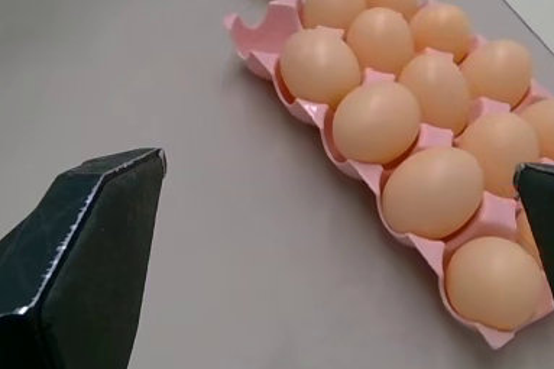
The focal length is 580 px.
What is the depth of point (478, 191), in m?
0.255
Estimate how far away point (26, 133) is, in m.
0.290
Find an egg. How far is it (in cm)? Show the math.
Position in the image: (433, 193)
Endpoints: (382, 193), (482, 193)
Size in the image = 482 - 382 = 100 px
Physical size ≈ 4.4 cm
Depth = focal length · physical size / size in the image = 580 · 4.4 / 100 = 25.5 cm
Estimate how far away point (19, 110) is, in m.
0.300
